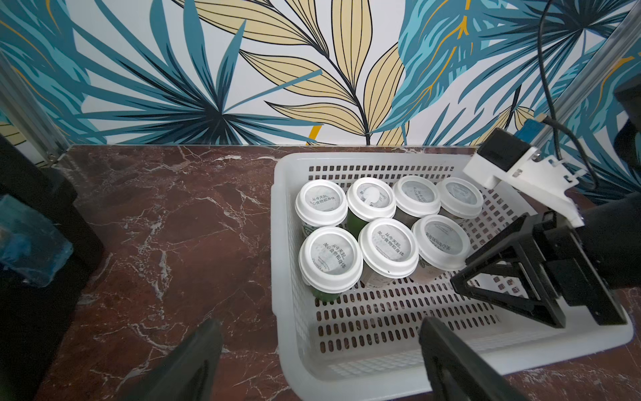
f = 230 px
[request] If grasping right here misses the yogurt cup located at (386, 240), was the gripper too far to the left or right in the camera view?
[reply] left
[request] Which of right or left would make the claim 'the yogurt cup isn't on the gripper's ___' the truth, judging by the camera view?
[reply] left
